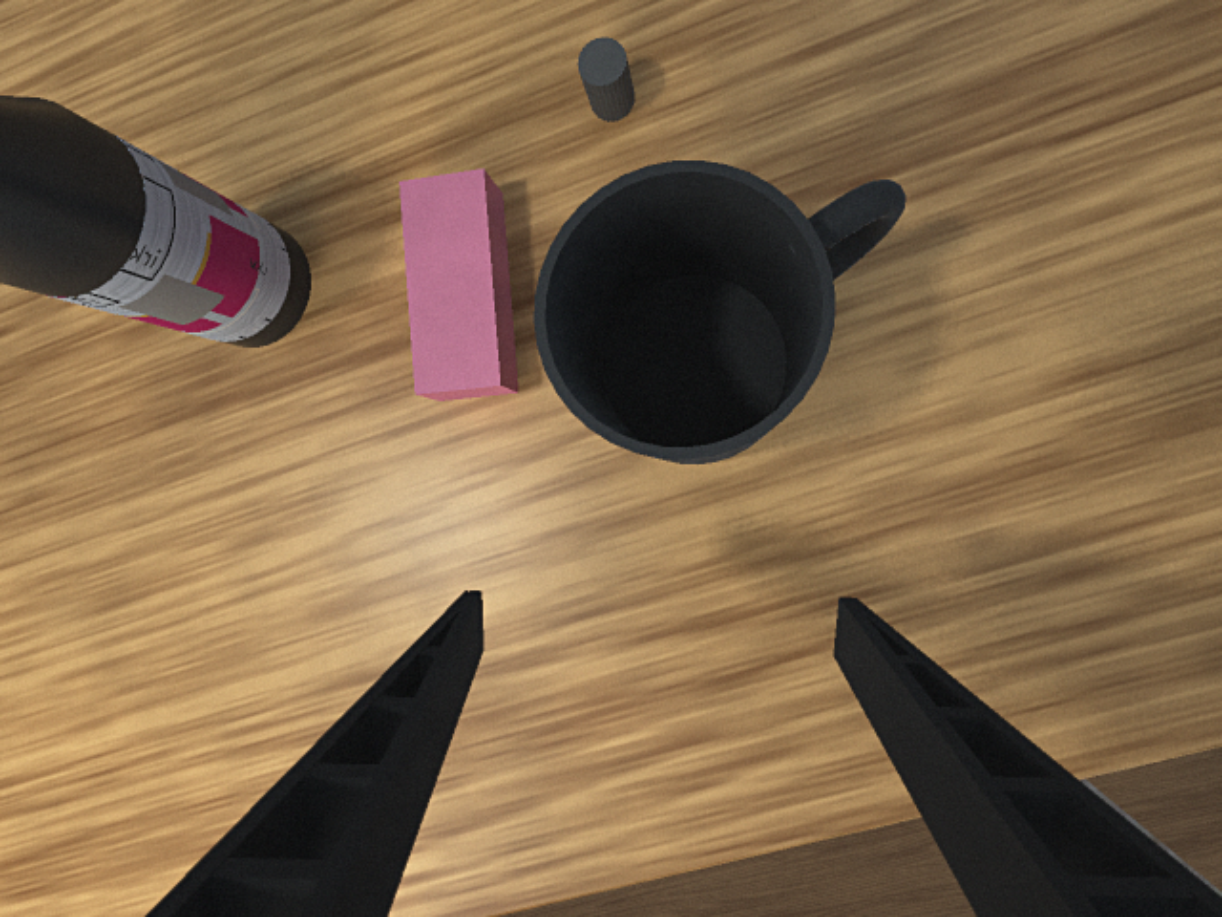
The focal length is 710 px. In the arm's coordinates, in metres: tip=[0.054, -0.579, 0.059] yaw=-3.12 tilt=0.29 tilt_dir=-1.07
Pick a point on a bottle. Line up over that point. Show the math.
Bottle: pixel (138, 234)
Where the gripper would land: (683, 563)
Gap right in the image: about -0.157 m
Gap up in the image: about 0.103 m
Image right, in the arm's axes = (cos(yaw), sin(yaw)) = (cos(-3.12), sin(-3.12)) = (-1.000, -0.022)
Image up, in the arm's axes = (-sin(yaw), cos(yaw)) = (0.022, -1.000)
Move = gap right * image right + gap up * image up = -0.157 * (-1.000, -0.022) + 0.103 * (0.022, -1.000) = (0.159, -0.100) m
New position = tip + move = (0.054, -0.579) + (0.159, -0.100) = (0.213, -0.679) m
Distance to move = sqrt(0.159^2 + (-0.100)^2) = 0.188 m
Lined up before the move (within 0.02 m)? 0.188 >= 0.02, so no
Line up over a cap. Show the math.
Cap: pixel (606, 79)
Where the gripper would land: (683, 563)
Gap right in the image: about -0.027 m
Gap up in the image: about 0.175 m
Image right, in the arm's axes = (cos(yaw), sin(yaw)) = (cos(-3.12), sin(-3.12)) = (-1.000, -0.022)
Image up, in the arm's axes = (-sin(yaw), cos(yaw)) = (0.022, -1.000)
Move = gap right * image right + gap up * image up = -0.027 * (-1.000, -0.022) + 0.175 * (0.022, -1.000) = (0.031, -0.174) m
New position = tip + move = (0.054, -0.579) + (0.031, -0.174) = (0.085, -0.753) m
Distance to move = sqrt(0.031^2 + (-0.174)^2) = 0.177 m
Lined up before the move (within 0.02 m)? 0.177 >= 0.02, so no
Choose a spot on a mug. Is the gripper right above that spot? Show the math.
Mug: pixel (697, 304)
Where the gripper would land: (683, 563)
Gap right in the image: about 0.005 m
Gap up in the image: about 0.098 m
Image right, in the arm's axes = (cos(yaw), sin(yaw)) = (cos(-3.12), sin(-3.12)) = (-1.000, -0.022)
Image up, in the arm's axes = (-sin(yaw), cos(yaw)) = (0.022, -1.000)
Move = gap right * image right + gap up * image up = 0.005 * (-1.000, -0.022) + 0.098 * (0.022, -1.000) = (-0.003, -0.098) m
New position = tip + move = (0.054, -0.579) + (-0.003, -0.098) = (0.051, -0.677) m
Distance to move = sqrt((-0.003)^2 + (-0.098)^2) = 0.098 m
Lined up (within 0.02 m)? 0.098 >= 0.02, so no
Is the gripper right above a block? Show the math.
Block: pixel (459, 287)
Where the gripper would land: (683, 563)
Gap right in the image: about -0.082 m
Gap up in the image: about 0.102 m
Image right, in the arm's axes = (cos(yaw), sin(yaw)) = (cos(-3.12), sin(-3.12)) = (-1.000, -0.022)
Image up, in the arm's axes = (-sin(yaw), cos(yaw)) = (0.022, -1.000)
Move = gap right * image right + gap up * image up = -0.082 * (-1.000, -0.022) + 0.102 * (0.022, -1.000) = (0.084, -0.100) m
New position = tip + move = (0.054, -0.579) + (0.084, -0.100) = (0.138, -0.679) m
Distance to move = sqrt(0.084^2 + (-0.100)^2) = 0.131 m
Lined up (within 0.02 m)? 0.131 >= 0.02, so no
